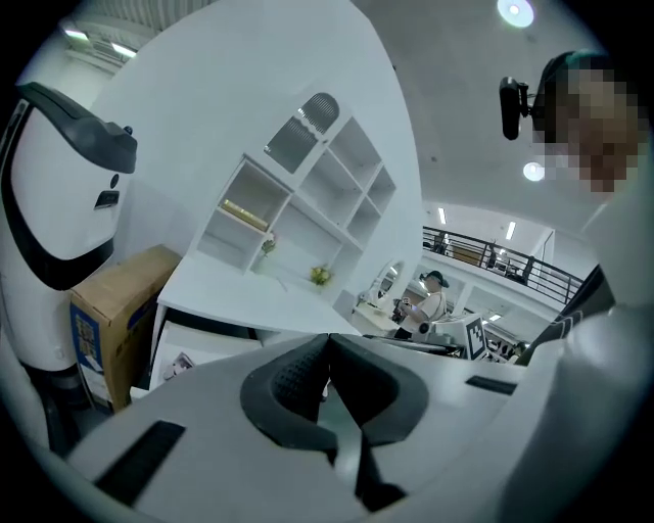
How far into the scene is point x=408, y=150, counting from the camera?
a: 157 cm b: 614 cm c: 310 cm d: 79 cm
a

Is point x=203, y=310 less than 27 cm from the camera?
a: Yes b: No
b

Point x=369, y=274 — depth?
a: 182 cm b: 112 cm
a

Let me know the depth of point x=457, y=161.
a: 631 cm b: 355 cm
b

whats closer to the camera point x=426, y=246 or point x=273, y=256
a: point x=426, y=246 b: point x=273, y=256
b

What depth does the camera see point x=186, y=283 at?
a: 67 cm b: 25 cm c: 41 cm d: 112 cm
c

distance from point x=369, y=274 to point x=426, y=246?
a: 894 cm b: 423 cm c: 1887 cm
b

